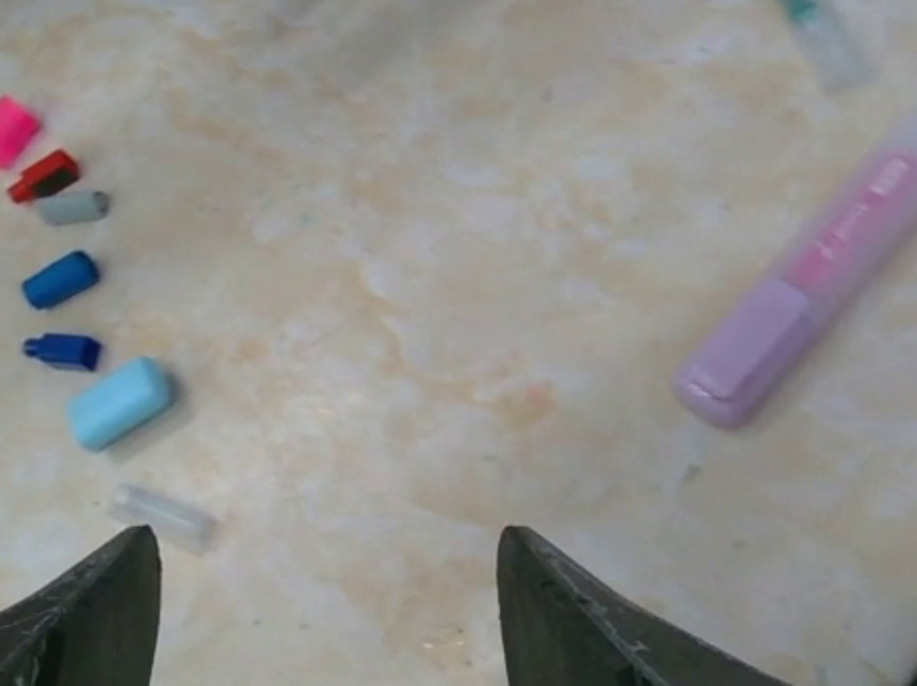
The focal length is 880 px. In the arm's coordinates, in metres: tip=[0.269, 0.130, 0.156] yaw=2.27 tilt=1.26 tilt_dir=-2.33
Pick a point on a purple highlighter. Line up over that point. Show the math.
Purple highlighter: pixel (843, 245)
Spot straight below the gripper: (490, 650)
Offset right in the picture ≈ 0.119 m
Offset up in the picture ≈ 0.113 m
Picture right, in the arm's axes = (cos(yaw), sin(yaw)) = (cos(2.27), sin(2.27)) = (-0.644, 0.765)
Picture up, in the arm's axes = (-sin(yaw), cos(yaw)) = (-0.765, -0.644)
Move = offset right · picture right + offset up · picture up = 0.119 · (-0.644, 0.765) + 0.113 · (-0.765, -0.644) = (-0.163, 0.018) m
New position = tip + move = (0.269, 0.130) + (-0.163, 0.018) = (0.106, 0.148) m
Length of the move = √((-0.163)² + 0.018²) = 0.164 m
Lined up already (within 0.02 m)? 0.164 ≥ 0.02, so no
